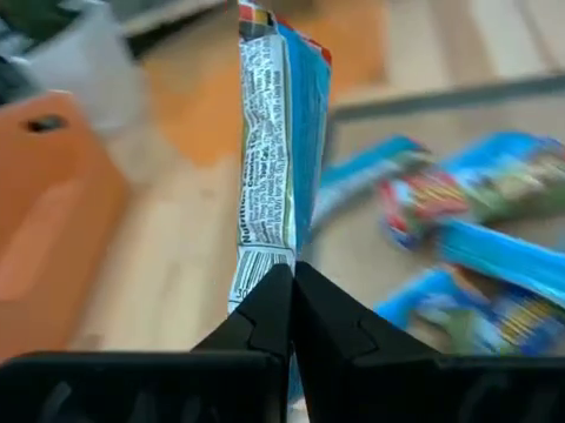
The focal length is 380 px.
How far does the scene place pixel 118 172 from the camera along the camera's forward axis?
0.424 metres

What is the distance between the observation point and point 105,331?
0.338 meters

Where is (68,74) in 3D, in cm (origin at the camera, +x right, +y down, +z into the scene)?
(-26.2, -16.8, 45.0)

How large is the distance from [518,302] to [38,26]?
548 mm

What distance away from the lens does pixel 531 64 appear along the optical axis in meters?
0.360

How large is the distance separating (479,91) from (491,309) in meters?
0.222

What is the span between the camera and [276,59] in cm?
12.0

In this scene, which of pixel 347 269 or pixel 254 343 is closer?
pixel 254 343

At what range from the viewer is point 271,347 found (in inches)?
2.40

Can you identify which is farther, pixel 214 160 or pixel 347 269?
pixel 214 160

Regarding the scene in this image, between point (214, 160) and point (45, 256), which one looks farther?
point (214, 160)

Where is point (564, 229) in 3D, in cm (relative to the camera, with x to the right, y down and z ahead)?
(17.8, 1.2, 25.0)

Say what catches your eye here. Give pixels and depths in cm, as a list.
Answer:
- blue bar (279, 129): 11.7 cm

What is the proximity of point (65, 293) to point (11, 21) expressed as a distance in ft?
1.118

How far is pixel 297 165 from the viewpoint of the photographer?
4.64 inches

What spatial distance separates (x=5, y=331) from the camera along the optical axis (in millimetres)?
285

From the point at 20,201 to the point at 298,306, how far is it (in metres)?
0.518

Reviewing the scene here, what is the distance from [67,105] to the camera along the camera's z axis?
396mm
